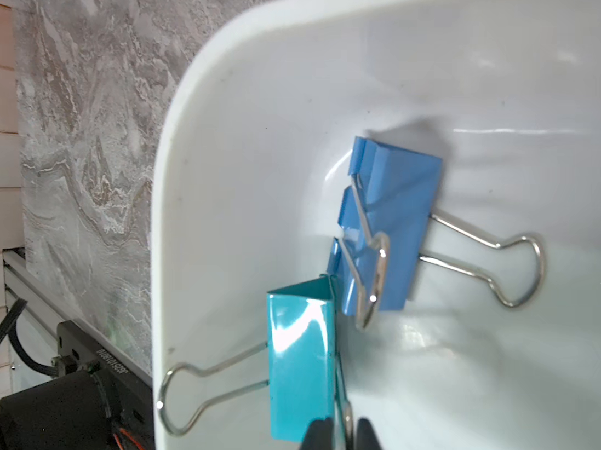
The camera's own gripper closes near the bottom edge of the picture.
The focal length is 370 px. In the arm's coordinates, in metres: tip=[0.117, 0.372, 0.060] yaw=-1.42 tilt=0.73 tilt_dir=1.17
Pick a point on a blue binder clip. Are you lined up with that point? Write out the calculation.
Blue binder clip: pixel (396, 222)
Spot straight below the gripper: (422, 369)
Offset right in the picture ≈ 0.000 m
Offset up in the picture ≈ 0.051 m
Picture right, in the arm's axes = (cos(yaw), sin(yaw)) = (cos(-1.42), sin(-1.42)) = (0.150, -0.989)
Picture up, in the arm's axes = (-sin(yaw), cos(yaw)) = (0.989, 0.150)
Move = offset right × picture right + offset up × picture up = 0.000 × (0.150, -0.989) + 0.051 × (0.989, 0.150) = (0.050, 0.008) m
Target = tip + move = (0.117, 0.372) + (0.050, 0.008) = (0.167, 0.380) m
Length of the move = √(0.050² + 0.008²) = 0.051 m
Lined up (within 0.02 m)? 0.051 ≥ 0.02, so no
